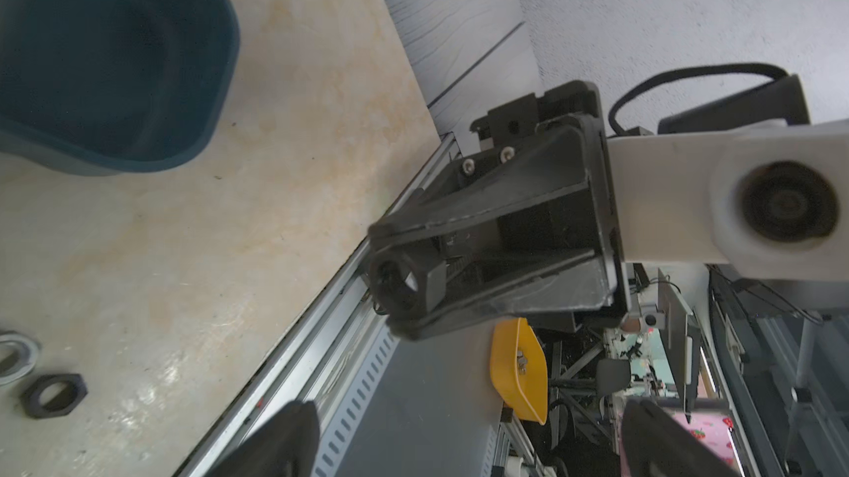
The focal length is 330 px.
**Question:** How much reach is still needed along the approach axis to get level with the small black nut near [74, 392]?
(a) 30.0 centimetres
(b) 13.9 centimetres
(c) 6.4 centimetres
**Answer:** c

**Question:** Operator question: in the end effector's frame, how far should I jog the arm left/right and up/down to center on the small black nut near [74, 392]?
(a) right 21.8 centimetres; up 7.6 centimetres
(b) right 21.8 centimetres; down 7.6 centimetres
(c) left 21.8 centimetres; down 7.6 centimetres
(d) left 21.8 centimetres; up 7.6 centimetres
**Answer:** c

